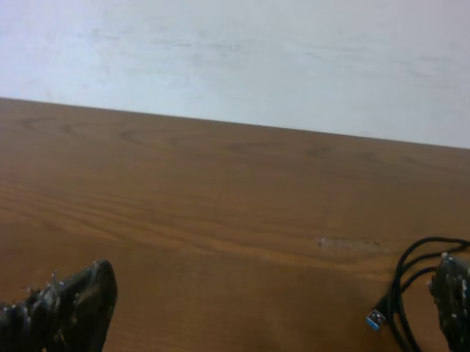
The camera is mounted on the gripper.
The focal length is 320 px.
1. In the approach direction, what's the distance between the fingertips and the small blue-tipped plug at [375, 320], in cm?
About 12.5 cm.
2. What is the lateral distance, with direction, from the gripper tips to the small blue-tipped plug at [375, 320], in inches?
That's 3.6 in to the right.
